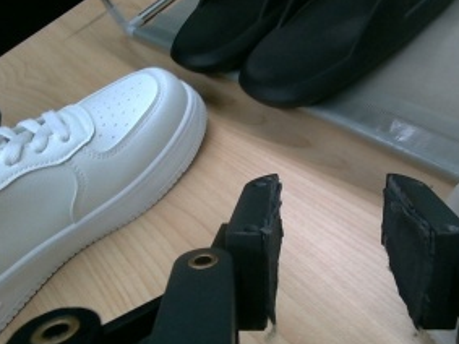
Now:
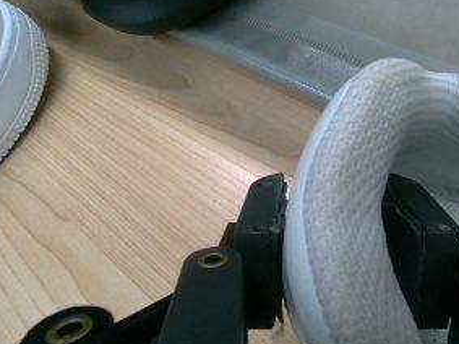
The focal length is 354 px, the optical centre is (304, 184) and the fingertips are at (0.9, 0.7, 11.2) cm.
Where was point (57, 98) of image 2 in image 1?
[207, 149]
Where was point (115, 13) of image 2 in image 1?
[267, 94]
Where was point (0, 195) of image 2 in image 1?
[166, 217]
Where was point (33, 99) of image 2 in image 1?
[194, 149]
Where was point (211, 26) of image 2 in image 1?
[330, 105]
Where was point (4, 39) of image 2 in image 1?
[187, 108]
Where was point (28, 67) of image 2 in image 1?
[197, 126]
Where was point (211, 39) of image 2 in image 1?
[331, 114]
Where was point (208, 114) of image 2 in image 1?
[327, 166]
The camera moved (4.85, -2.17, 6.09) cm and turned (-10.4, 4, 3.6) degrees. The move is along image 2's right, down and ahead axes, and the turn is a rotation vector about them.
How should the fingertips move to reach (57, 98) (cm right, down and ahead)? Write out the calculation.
In image 1: (207, 149)
Lens distortion: small
Corrected for the turn = (207, 149) rotated by (10.4, -4, -3.6) degrees = (172, 88)
Disparity in x = 172 - 57 = 115 px
Pixels from centre = 172 - 304 = -132 px
Depth = (focal length × move right - pixels from centre × move ahead) / disparity = (354 × 4.85 - (-132) × 6.09) / 115 = (1716.9 - (-803.88)) / 115 = 2520.78 / 115 = 21.9 cm
Right of the camera = (x - centre x) × depth / focal length = (57 - 304) × 21.9 / 354 = -15.3 cm
Down from the camera = (y - centre y) × depth / focal length = (98 - 184) × 21.9 / 354 = -5.3 cm
Offset = (right, down, depth) - fingertips = (-15.3, -5.3, 21.9) - (0.9, 0.7, 11.2) = (-16.2, -6.0, 10.7) cm
Between the fingers? no
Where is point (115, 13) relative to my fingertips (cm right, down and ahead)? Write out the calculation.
In image 1: (267, 94)
Lens distortion: small
Corrected for the turn = (267, 94) rotated by (10.4, -4, -3.6) degrees = (230, 24)
Disparity in x = 230 - 115 = 115 px
Pixels from centre = 230 - 304 = -74 px
Depth = (focal length × move right - pixels from centre × move ahead) / disparity = (354 × 4.85 - (-74) × 6.09) / 115 = (1716.9 - (-450.66)) / 115 = 2167.56 / 115 = 18.8 cm
Right of the camera = (x - centre x) × depth / focal length = (115 - 304) × 18.8 / 354 = -10.0 cm
Down from the camera = (y - centre y) × depth / focal length = (13 - 184) × 18.8 / 354 = -9.1 cm
Offset = (right, down, depth) - fingertips = (-10.0, -9.1, 18.8) - (0.9, 0.7, 11.2) = (-10.9, -9.8, 7.6) cm
Between the fingers? no
